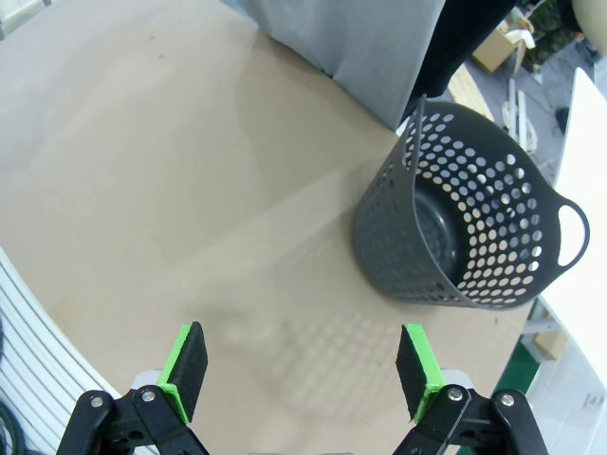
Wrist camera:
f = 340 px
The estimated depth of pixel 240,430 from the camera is 39 centimetres.
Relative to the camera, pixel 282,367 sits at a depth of 42 centimetres.
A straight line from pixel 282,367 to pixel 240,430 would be 10 centimetres long.
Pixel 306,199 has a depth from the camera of 49 centimetres.
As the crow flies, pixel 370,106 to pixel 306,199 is 21 centimetres.
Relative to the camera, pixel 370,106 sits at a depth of 55 centimetres.
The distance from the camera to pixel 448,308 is 51 centimetres.
